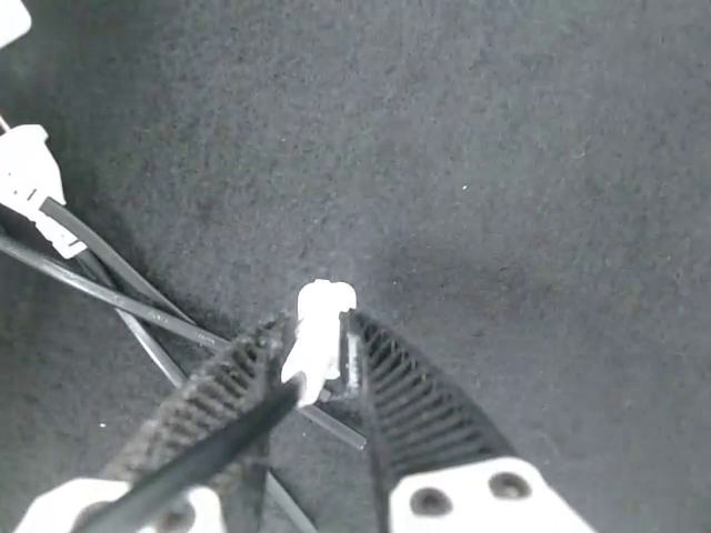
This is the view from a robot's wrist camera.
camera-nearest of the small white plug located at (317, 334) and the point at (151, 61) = small white plug located at (317, 334)
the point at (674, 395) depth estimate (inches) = 7.2
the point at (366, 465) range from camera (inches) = 7.2
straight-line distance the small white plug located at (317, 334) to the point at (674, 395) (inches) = 5.6
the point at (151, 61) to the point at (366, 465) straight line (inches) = 6.0
